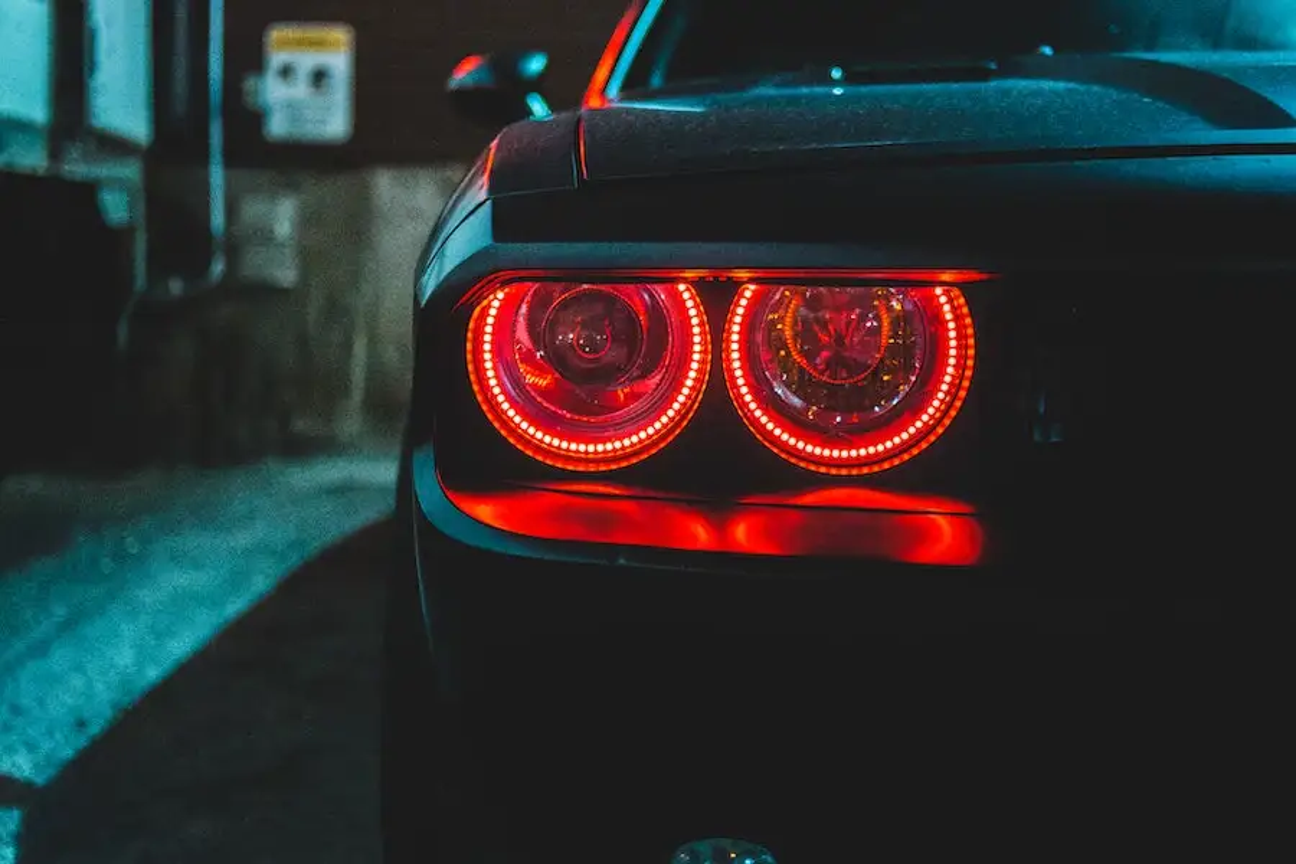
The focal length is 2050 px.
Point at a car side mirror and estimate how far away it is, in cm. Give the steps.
Pixel: (500, 87)
Edges: (447, 94), (543, 81)
Size in pixels = √((543 − 447)² + (94 − 81)²) = 97 px
Actual size ≈ 13.8 cm
Depth = focal length × actual size ÷ size in pixels = 2050 × 13.8 ÷ 97 = 291.6 cm
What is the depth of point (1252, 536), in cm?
179.1
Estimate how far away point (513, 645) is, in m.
1.817
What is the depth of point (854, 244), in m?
1.811
